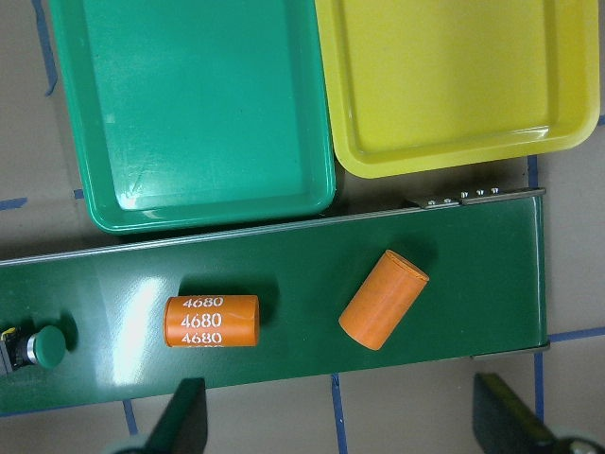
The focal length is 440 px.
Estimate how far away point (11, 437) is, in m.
0.520
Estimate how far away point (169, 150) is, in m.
0.457
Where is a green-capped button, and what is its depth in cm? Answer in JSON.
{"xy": [49, 342], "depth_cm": 40.4}
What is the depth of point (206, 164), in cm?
46.0
